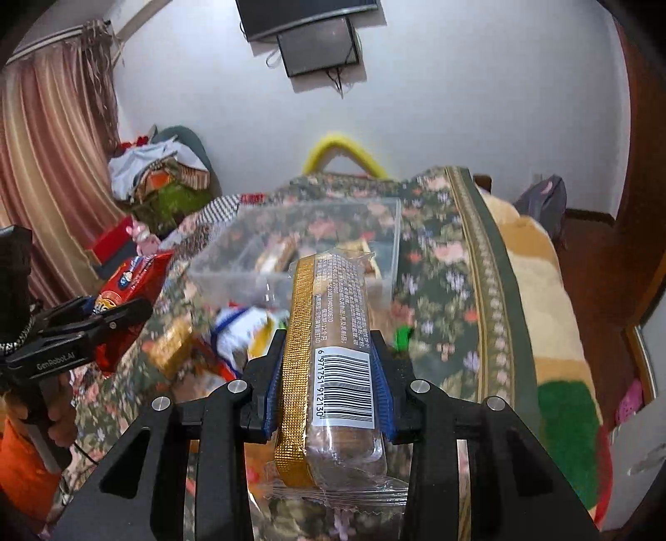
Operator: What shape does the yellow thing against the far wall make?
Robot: It makes a curved arch, like an upside-down U.
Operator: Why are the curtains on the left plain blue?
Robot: The curtains aren't plain blue; they have reddish-brown and tan stripes.
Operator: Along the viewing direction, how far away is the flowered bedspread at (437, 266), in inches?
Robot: 12.5 inches.
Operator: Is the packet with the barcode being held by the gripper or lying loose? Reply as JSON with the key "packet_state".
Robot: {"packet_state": "held by the gripper"}
